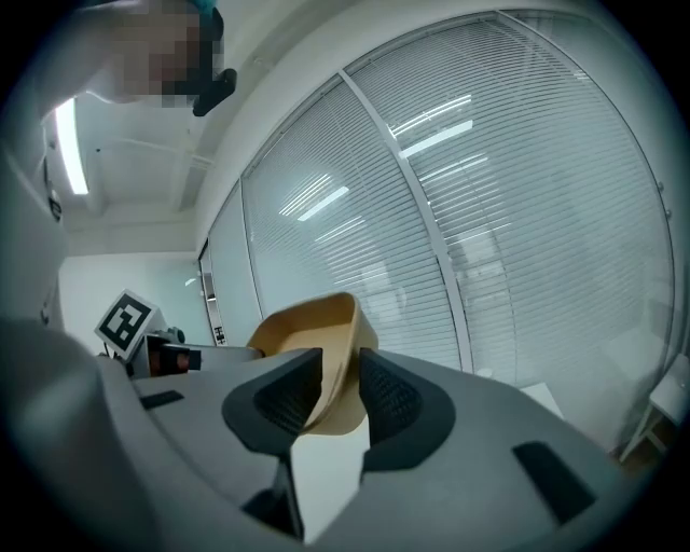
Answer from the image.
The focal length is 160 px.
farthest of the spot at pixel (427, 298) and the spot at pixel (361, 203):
the spot at pixel (361, 203)
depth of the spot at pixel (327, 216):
69.8 centimetres
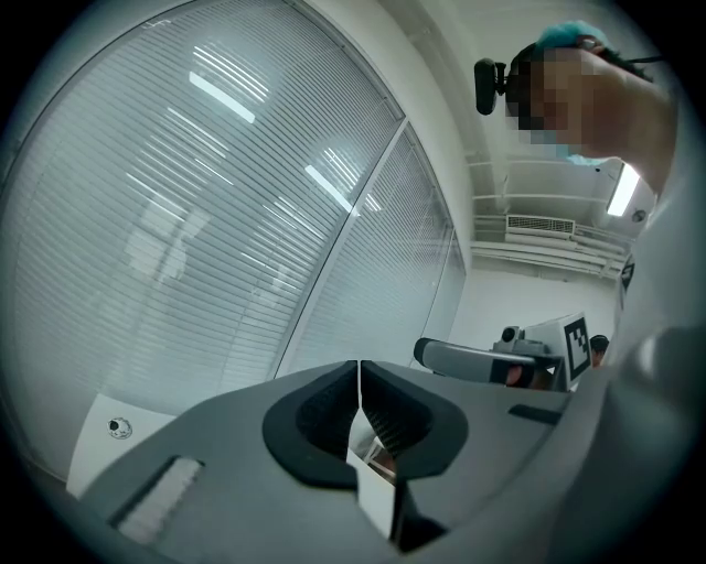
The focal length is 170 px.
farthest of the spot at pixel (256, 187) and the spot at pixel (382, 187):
the spot at pixel (382, 187)
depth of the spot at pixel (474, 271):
217.5 centimetres
